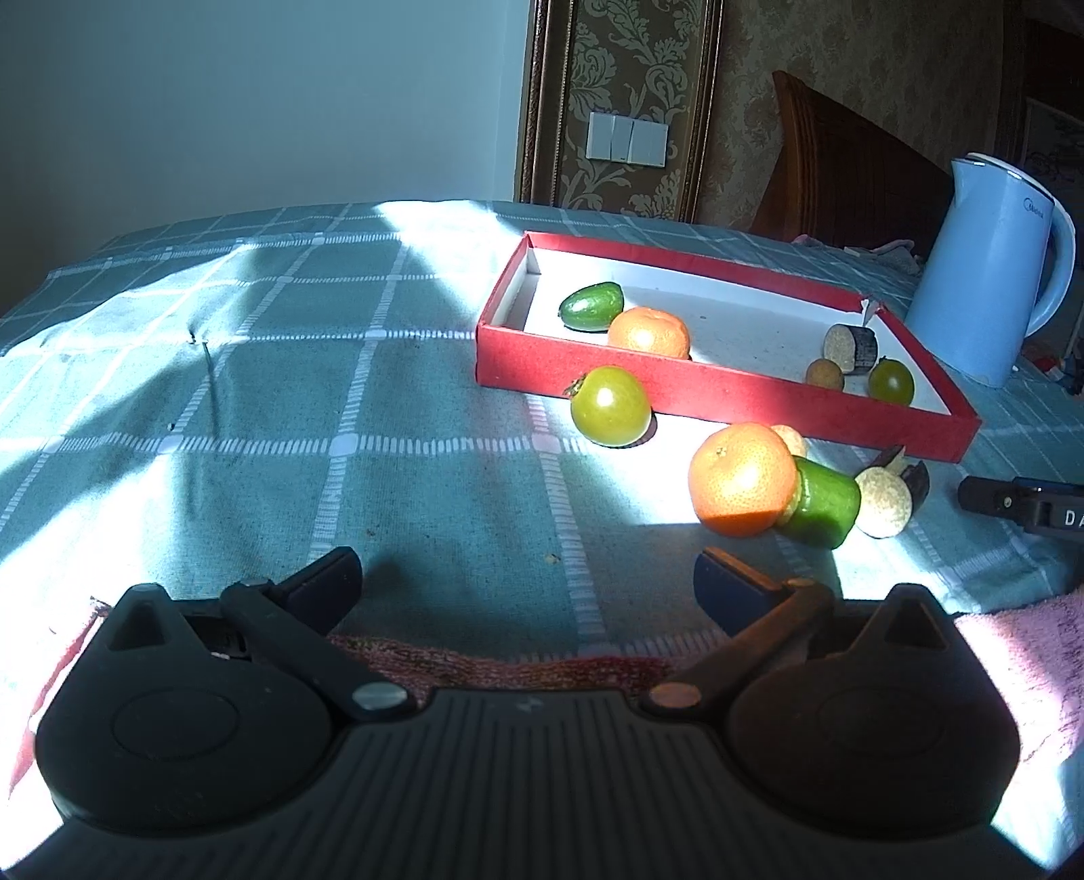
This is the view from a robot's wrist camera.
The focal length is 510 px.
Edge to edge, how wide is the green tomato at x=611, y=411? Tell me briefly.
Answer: roughly 0.032 m
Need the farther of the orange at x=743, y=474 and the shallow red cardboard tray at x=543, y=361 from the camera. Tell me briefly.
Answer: That's the shallow red cardboard tray.
